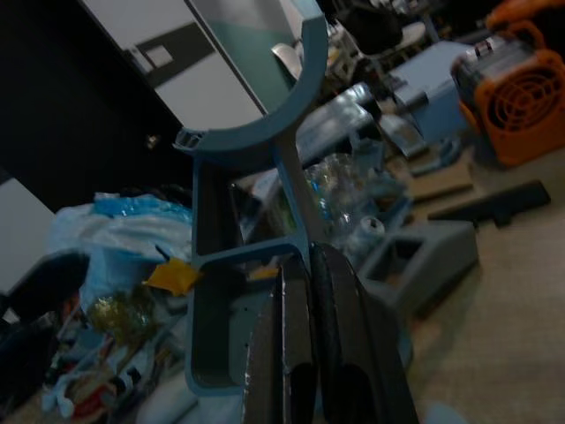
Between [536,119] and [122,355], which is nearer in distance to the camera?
[536,119]

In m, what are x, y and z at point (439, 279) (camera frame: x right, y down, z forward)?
(0.091, 0.043, 0.207)

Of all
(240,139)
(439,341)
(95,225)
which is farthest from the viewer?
(95,225)

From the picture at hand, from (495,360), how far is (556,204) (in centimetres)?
11.5

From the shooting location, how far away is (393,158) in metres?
0.42

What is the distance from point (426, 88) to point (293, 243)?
1.082ft

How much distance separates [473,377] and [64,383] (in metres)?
0.48

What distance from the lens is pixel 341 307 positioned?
0.07 metres

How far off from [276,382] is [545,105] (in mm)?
289

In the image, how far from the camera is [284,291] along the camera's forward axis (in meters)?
0.08

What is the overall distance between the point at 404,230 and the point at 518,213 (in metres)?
0.08

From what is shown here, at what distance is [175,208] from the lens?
49.3cm

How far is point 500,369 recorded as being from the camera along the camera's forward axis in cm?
16.8

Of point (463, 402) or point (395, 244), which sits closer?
point (463, 402)

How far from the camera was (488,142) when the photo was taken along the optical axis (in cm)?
28.7

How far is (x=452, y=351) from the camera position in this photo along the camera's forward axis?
0.19m

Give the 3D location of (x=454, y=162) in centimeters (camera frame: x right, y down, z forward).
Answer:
(16.2, -3.9, 33.6)

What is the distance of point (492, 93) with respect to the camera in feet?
0.84

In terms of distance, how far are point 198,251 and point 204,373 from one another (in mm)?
41

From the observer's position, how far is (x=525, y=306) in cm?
18.5

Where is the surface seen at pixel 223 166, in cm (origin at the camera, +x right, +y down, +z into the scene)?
(-2.3, -1.5, 14.3)

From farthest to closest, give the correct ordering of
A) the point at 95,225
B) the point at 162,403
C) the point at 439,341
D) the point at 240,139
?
the point at 95,225, the point at 162,403, the point at 439,341, the point at 240,139

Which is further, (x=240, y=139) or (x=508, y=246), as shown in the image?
(x=508, y=246)
